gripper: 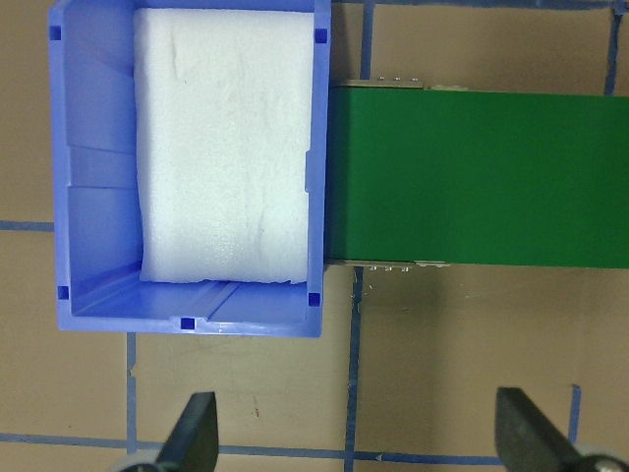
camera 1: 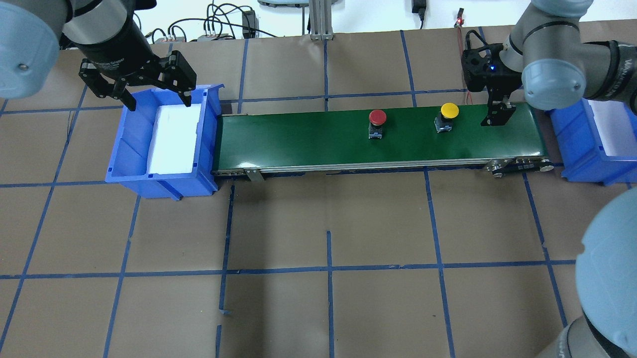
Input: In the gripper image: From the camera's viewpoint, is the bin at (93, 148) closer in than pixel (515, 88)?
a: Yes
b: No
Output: a: Yes
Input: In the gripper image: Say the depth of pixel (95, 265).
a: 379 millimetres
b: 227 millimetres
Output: a: 379 millimetres
